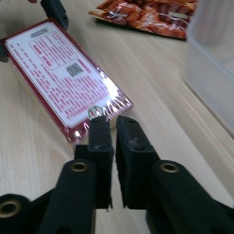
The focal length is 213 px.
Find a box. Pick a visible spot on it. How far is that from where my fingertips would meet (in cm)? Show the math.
Where the fingertips would meet: pixel (107, 129), depth ≈ 11.2 cm
Box: pixel (63, 79), depth ≈ 17.6 cm
Forward = object depth - fingertip depth = 17.6 - 11.2 = 6.4 cm
Right of the fingertips ≈ -3.1 cm
Down from the fingertips ≈ -3.8 cm
Total distance = √(forward² + right² + down²) = √(6.4² + (-3.1)² + (-3.8)²) = 8.1 cm
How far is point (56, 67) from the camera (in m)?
0.18
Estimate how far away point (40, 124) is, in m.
0.20
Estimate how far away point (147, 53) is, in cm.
24.2
